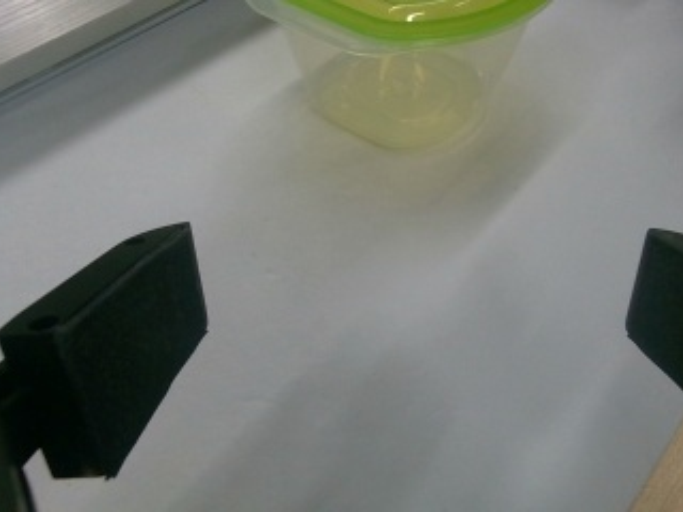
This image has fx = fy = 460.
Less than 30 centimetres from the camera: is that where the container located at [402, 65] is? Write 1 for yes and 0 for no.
1
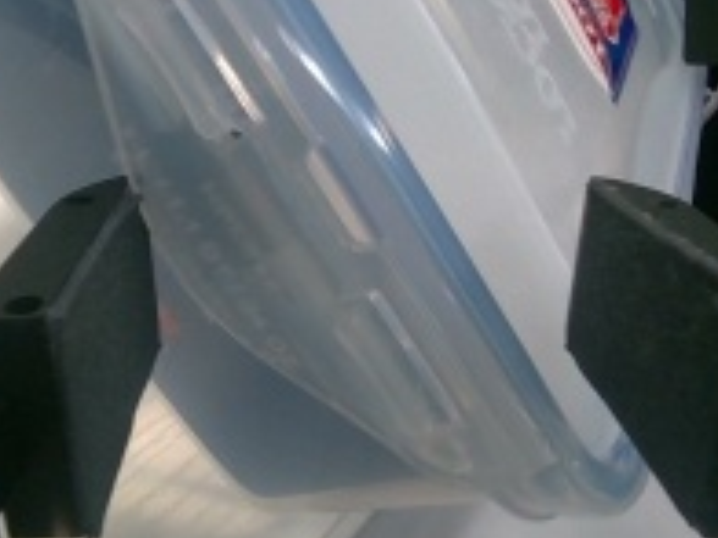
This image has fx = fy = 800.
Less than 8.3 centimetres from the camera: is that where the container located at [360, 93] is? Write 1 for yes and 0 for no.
0
